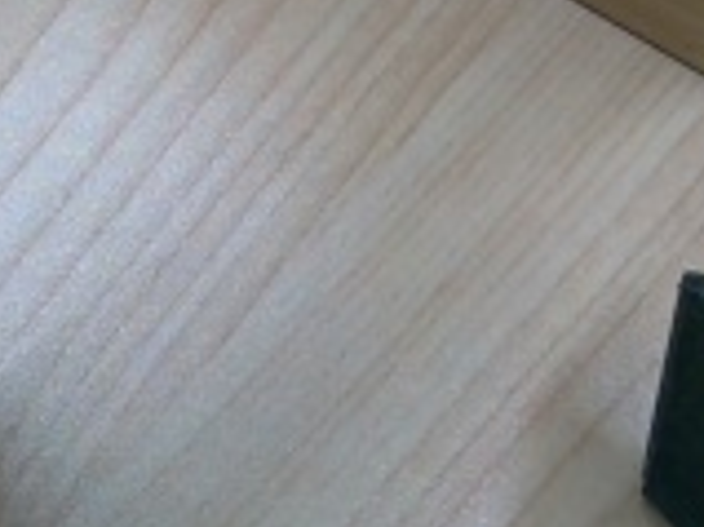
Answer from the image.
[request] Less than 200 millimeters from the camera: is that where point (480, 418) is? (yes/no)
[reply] Yes.
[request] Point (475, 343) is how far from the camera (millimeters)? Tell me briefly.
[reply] The estimated depth of point (475, 343) from the camera is 110 millimeters.
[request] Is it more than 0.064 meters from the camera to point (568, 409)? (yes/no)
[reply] Yes.
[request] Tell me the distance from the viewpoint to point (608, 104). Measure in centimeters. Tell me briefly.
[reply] From the lens, point (608, 104) is about 13.0 centimeters away.
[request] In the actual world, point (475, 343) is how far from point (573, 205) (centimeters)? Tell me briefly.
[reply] As the crow flies, point (475, 343) to point (573, 205) is 2.3 centimeters.
